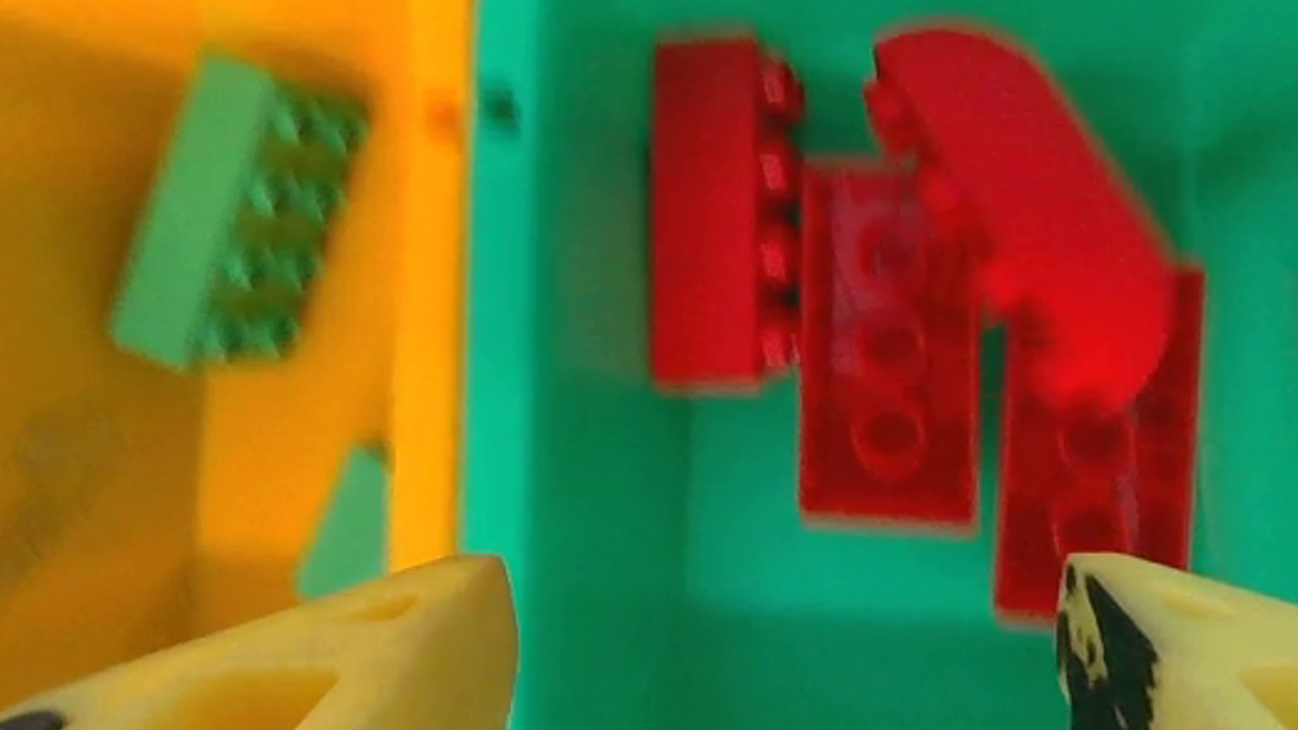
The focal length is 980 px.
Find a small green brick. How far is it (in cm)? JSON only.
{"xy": [250, 190], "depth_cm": 19.8}
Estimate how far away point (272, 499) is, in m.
0.226
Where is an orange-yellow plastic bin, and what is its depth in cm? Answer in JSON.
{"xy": [150, 497], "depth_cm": 21.7}
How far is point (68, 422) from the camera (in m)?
0.197
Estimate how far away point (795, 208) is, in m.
0.179
